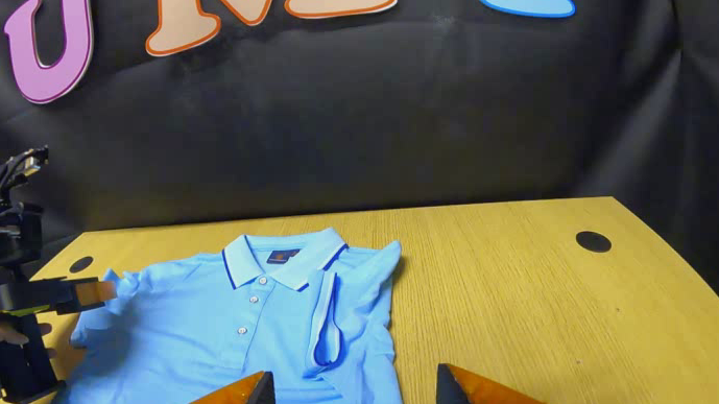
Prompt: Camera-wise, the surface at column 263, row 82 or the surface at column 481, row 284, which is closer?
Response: Closer: the surface at column 481, row 284

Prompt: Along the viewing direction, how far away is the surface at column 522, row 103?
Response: 43.5 cm, roughly.

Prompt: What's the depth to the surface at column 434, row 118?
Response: 44.6 cm, roughly.

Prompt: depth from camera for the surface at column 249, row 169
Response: It's 47.4 cm away.

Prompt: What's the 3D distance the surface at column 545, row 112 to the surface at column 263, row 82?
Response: Approximately 41.2 cm.

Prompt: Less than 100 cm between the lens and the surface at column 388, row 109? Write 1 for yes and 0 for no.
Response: 1

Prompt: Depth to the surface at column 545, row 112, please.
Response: Close to 44.2 cm.

